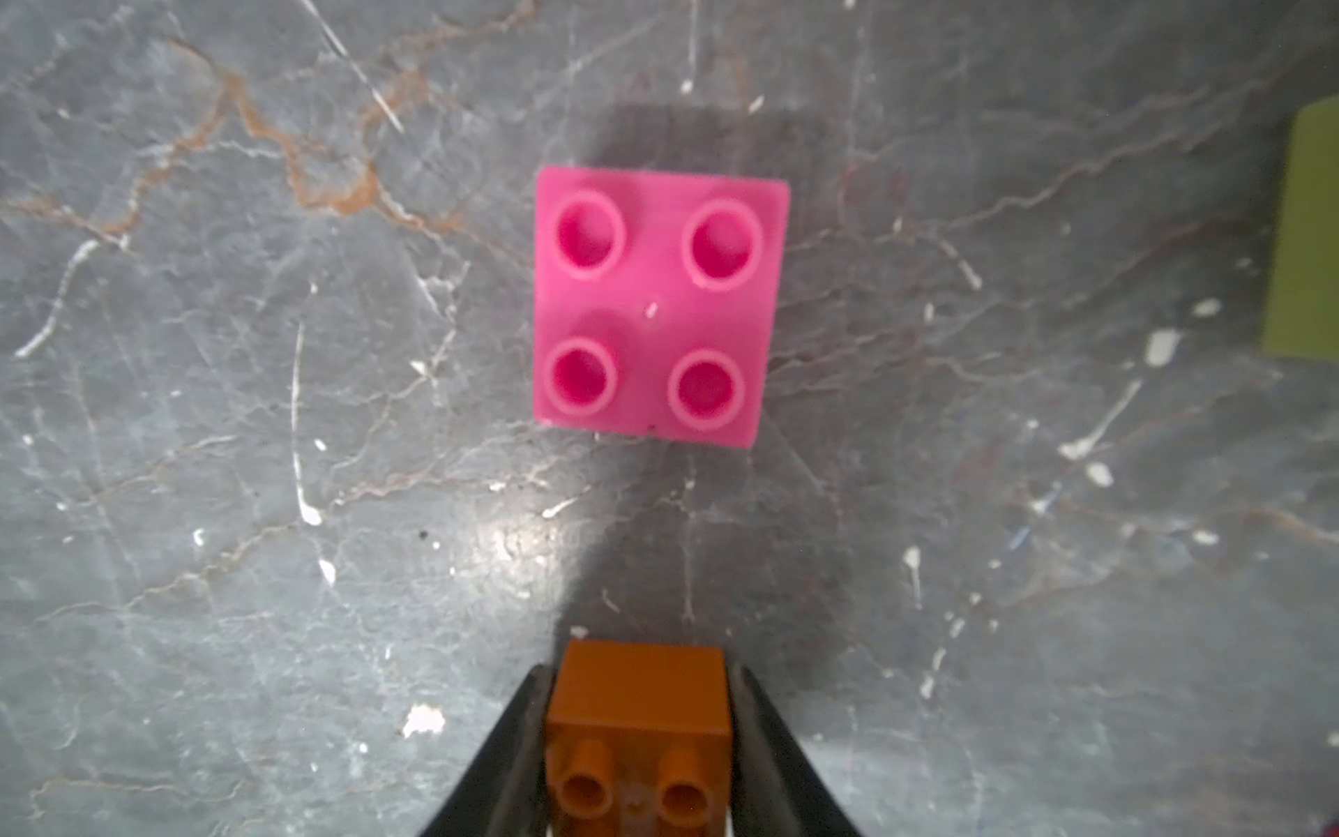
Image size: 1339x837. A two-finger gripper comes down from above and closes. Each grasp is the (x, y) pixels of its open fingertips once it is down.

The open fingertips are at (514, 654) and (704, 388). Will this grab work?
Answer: No

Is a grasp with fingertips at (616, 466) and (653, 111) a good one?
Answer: Yes

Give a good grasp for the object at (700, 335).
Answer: [[491, 298], [834, 319]]

